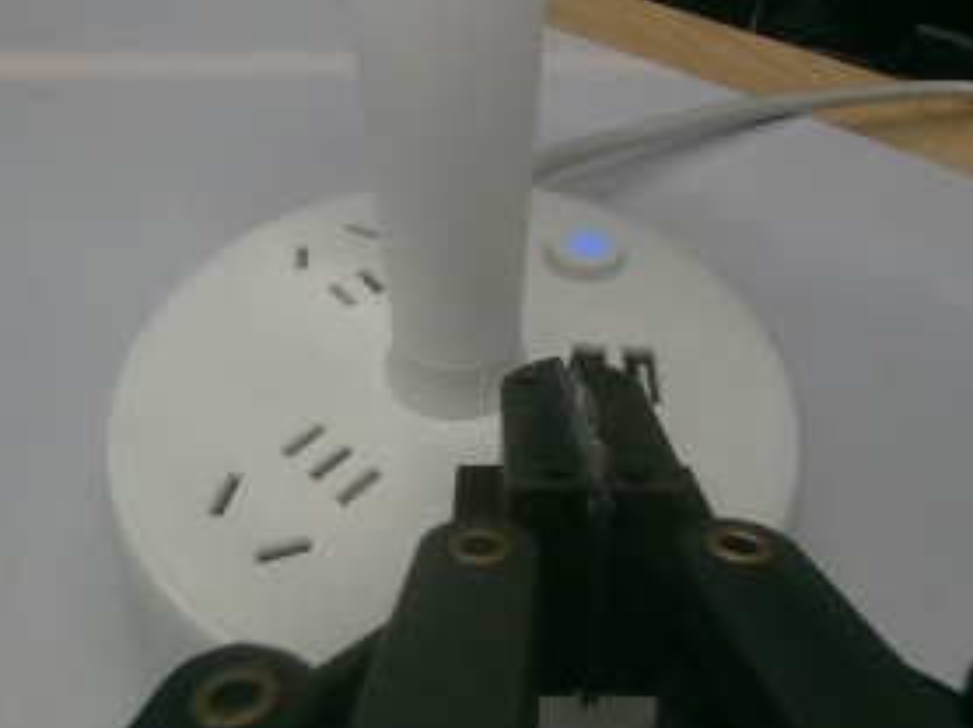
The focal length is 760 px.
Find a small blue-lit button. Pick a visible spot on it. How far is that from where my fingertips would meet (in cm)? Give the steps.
Where the fingertips would meet: pixel (549, 432), depth ≈ 11.2 cm
Small blue-lit button: pixel (586, 250), depth ≈ 14.8 cm
Forward = object depth - fingertip depth = 14.8 - 11.2 = 3.6 cm
Right of the fingertips ≈ 1.0 cm
Down from the fingertips ≈ -3.3 cm
Distance = √(forward² + right² + down²) = √(3.6² + 1.0² + (-3.3)²) = 5.0 cm
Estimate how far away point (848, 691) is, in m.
0.052
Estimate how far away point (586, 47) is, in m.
0.286
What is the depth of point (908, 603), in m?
0.135
